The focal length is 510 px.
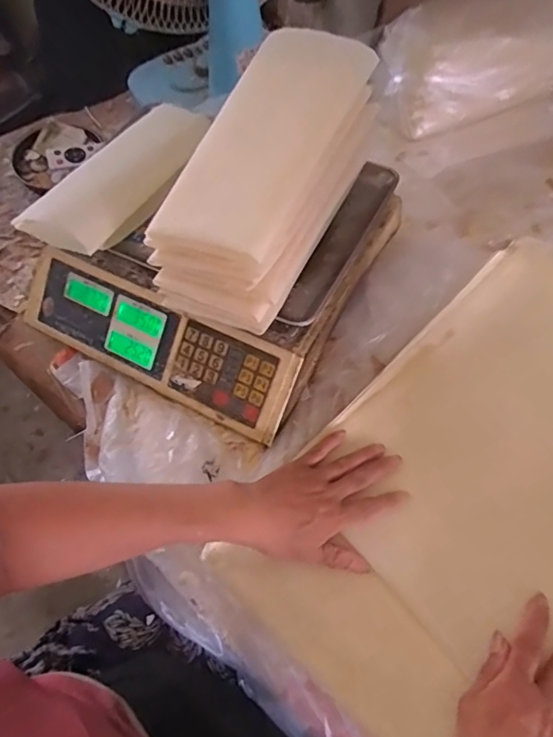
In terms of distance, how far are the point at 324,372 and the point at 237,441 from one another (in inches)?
4.87

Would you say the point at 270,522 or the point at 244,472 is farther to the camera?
the point at 244,472

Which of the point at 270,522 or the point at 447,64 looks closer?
the point at 270,522

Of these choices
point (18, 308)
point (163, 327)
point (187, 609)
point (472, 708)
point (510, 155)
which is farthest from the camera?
point (510, 155)

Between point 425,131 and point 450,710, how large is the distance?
0.69m

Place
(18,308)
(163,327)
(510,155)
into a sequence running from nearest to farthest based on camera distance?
(163,327) → (18,308) → (510,155)

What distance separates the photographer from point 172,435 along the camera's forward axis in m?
0.50

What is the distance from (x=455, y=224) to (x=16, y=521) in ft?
1.91

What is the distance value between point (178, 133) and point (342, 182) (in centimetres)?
18.8

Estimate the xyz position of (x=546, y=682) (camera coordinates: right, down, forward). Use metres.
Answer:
(0.202, 0.236, 0.377)

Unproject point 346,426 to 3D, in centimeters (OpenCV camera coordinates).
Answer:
(6.8, 5.8, 50.0)

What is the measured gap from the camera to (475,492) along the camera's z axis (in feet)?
1.58

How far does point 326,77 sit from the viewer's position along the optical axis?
1.438ft

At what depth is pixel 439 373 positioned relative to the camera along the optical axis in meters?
0.54

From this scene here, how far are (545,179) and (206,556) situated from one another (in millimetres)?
642

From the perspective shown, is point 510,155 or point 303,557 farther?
point 510,155

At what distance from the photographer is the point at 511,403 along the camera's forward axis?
52.8 centimetres

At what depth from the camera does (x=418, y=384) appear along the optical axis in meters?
0.53

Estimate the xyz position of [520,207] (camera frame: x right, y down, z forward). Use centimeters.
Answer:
(31.4, -20.6, 67.3)

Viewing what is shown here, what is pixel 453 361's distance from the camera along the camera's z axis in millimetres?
546

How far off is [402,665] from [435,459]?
0.607ft

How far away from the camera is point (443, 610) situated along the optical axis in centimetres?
42.3

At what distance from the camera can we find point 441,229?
64.3cm
